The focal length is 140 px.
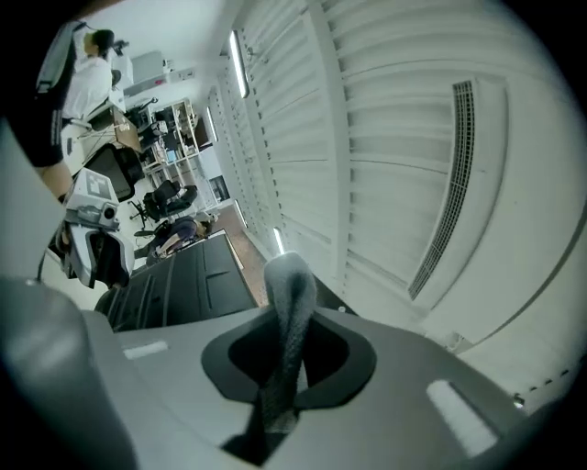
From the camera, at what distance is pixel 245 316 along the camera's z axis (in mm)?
76

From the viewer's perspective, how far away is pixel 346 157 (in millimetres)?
1126

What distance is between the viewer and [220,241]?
56.5 cm

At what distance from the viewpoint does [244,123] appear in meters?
2.52

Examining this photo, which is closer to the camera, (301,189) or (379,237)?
(379,237)

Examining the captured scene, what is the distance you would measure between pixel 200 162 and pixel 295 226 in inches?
166.46

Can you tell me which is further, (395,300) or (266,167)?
(266,167)

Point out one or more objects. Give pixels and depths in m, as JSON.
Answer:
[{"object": "cloth", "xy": [288, 308], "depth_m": 0.084}]

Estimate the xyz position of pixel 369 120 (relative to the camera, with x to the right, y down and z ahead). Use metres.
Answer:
(0.594, -0.924, 0.843)

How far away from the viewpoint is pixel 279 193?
2.68 meters

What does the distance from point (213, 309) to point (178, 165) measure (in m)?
5.50

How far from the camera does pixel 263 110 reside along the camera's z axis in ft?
5.98

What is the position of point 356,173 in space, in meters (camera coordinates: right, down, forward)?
(0.584, -0.599, 1.194)

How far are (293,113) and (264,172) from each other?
127.1 cm

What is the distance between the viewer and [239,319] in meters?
0.07

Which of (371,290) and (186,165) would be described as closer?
(371,290)

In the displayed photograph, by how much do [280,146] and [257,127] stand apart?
2.252 feet

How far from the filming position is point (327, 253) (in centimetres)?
216.1
